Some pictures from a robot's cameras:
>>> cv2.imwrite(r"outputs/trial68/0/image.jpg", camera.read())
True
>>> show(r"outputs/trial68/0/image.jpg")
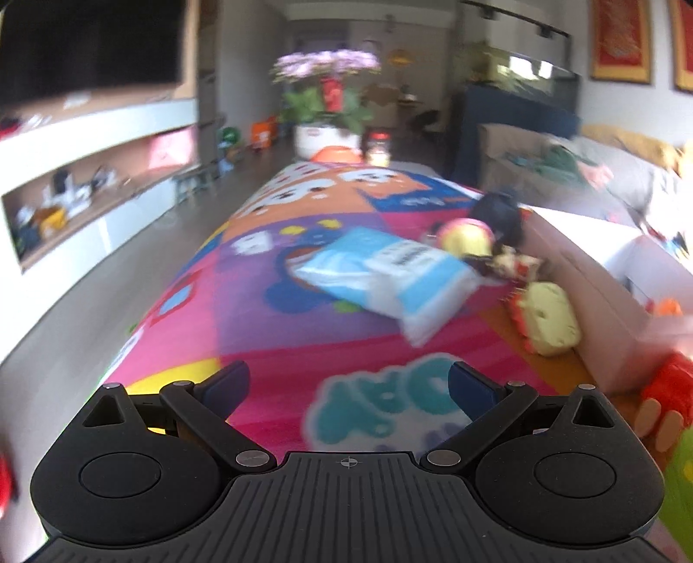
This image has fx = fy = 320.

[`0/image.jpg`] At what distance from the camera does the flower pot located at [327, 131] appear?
roughly 110.6 cm
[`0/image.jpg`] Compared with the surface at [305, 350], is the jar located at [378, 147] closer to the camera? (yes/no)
no
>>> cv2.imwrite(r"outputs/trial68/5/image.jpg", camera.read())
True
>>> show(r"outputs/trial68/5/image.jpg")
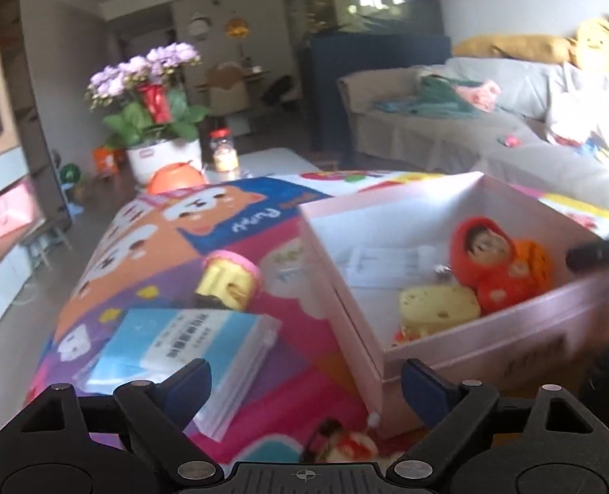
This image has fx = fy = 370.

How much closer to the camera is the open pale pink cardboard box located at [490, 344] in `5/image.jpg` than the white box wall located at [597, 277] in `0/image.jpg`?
2.8 cm
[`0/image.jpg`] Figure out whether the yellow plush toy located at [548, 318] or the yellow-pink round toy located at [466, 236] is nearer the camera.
the yellow plush toy
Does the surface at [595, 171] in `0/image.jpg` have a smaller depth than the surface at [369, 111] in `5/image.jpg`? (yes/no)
yes
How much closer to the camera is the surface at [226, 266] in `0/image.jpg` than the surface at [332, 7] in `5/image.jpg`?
181.3 cm
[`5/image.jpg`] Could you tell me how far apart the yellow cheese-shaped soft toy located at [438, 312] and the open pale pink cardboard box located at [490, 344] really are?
roughly 6.7 cm
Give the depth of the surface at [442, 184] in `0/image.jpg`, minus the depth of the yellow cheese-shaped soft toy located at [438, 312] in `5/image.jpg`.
31.3 cm
